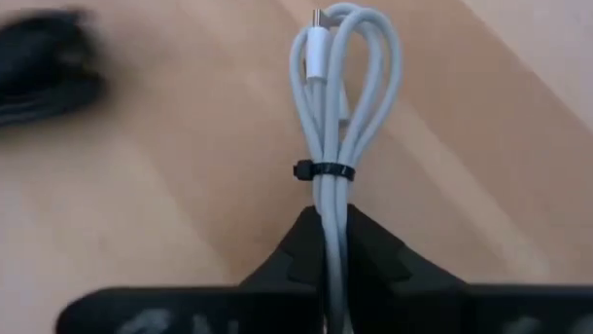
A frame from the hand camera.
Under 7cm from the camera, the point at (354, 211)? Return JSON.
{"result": false}

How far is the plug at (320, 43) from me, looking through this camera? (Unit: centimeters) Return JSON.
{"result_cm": 9.9}

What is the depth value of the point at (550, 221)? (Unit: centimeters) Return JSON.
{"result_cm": 12.0}

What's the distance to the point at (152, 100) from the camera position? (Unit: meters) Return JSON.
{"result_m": 0.135}

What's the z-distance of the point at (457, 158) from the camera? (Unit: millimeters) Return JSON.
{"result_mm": 126}

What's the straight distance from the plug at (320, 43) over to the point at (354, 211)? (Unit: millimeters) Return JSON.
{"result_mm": 54}

